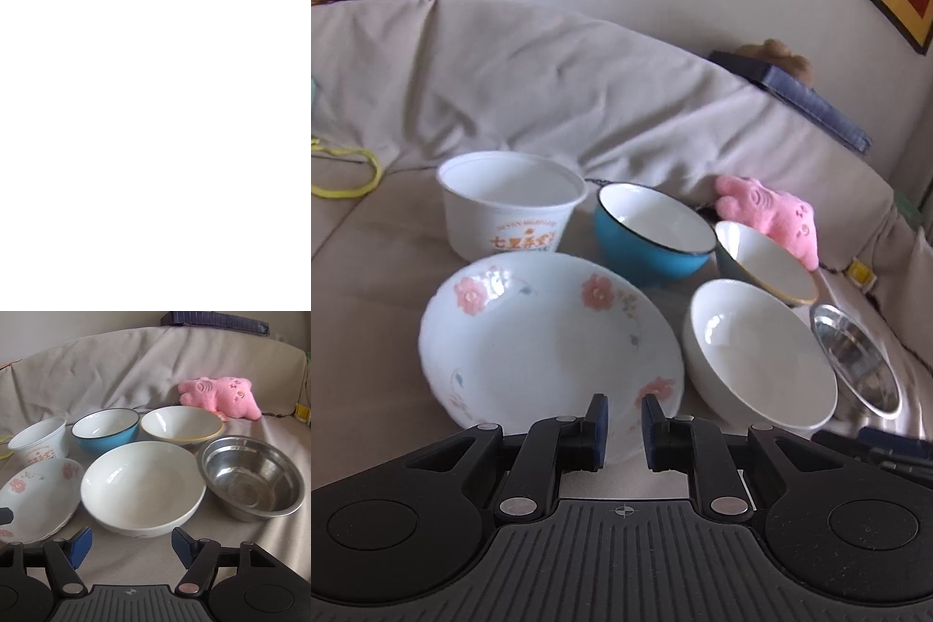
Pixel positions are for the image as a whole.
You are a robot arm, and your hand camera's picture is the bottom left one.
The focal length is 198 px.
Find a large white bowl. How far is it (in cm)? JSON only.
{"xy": [141, 485], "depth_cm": 30.9}
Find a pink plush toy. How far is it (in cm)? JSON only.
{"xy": [220, 396], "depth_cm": 46.4}
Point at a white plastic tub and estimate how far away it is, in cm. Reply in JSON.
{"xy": [41, 443], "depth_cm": 34.8}
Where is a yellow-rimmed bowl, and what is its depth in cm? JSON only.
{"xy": [181, 425], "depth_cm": 39.5}
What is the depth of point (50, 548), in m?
0.080
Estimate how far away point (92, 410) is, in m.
0.607
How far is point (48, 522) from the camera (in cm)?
29.1
